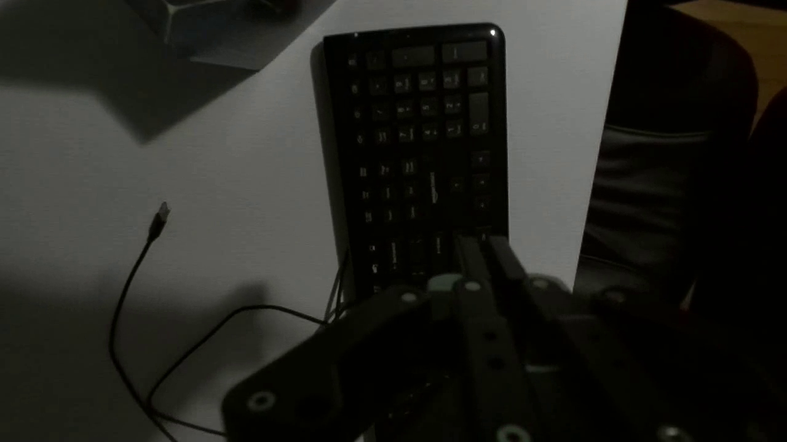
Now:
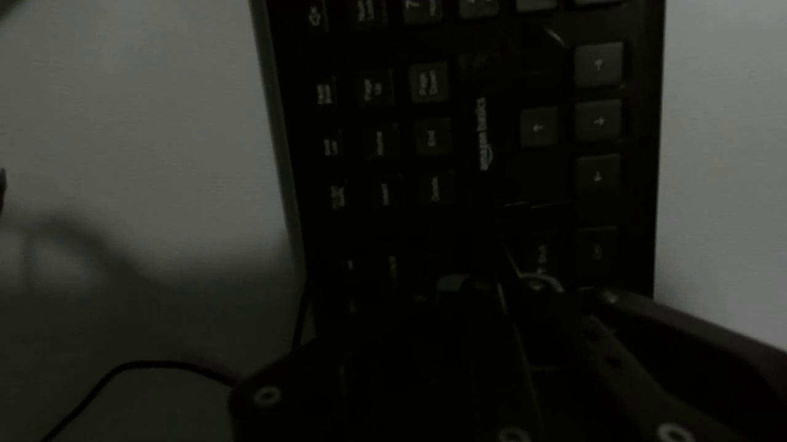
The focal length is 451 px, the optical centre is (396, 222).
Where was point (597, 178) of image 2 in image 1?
[482, 205]
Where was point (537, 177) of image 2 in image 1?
[457, 205]
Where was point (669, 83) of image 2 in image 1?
[511, 162]
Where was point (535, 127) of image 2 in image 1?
[455, 184]
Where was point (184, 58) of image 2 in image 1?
[282, 147]
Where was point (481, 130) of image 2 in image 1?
[432, 186]
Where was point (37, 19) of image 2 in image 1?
[199, 126]
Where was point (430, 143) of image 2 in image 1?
[410, 192]
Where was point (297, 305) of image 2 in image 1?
[339, 270]
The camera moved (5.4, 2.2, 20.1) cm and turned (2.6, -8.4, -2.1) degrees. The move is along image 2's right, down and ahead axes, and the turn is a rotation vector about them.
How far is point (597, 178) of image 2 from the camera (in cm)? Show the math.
Same point in image 1: (482, 205)
Lens distortion: small
Corrected for the turn = (482, 205) rotated by (-2.6, 8.4, 2.1) degrees = (553, 230)
Shift in y = 230 - 178 = 52 px
Pixels from centre = 230 - 222 = 8 px
Depth = (focal length * move down - pixels from centre * move ahead) / shift = (451 * 2.2 - 8 * 20.1) / 52 = (992.2 - 160.8) / 52 = 831.4 / 52 = 16.0 cm
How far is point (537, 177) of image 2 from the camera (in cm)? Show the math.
Same point in image 1: (457, 205)
Lens distortion: small
Corrected for the turn = (457, 205) rotated by (-2.6, 8.4, 2.1) degrees = (526, 229)
Shift in y = 229 - 177 = 52 px
Pixels from centre = 229 - 222 = 7 px
Depth = (focal length * move down - pixels from centre * move ahead) / shift = (451 * 2.2 - 7 * 20.1) / 52 = (992.2 - 140.7) / 52 = 851.5 / 52 = 16.4 cm
